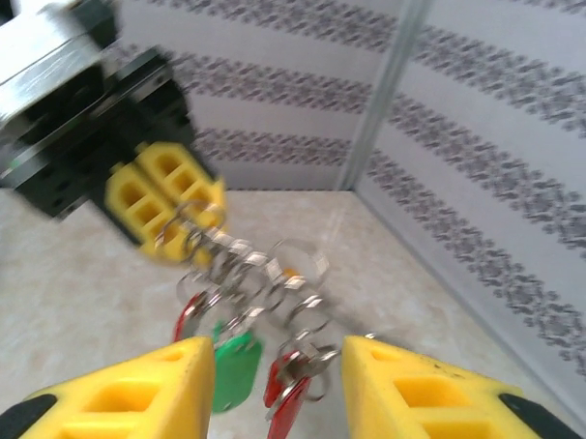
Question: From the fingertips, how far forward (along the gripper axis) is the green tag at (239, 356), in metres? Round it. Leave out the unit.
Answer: 0.04

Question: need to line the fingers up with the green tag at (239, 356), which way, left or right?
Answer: left

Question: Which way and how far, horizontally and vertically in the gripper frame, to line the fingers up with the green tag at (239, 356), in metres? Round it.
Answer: left by 0.01 / down by 0.04

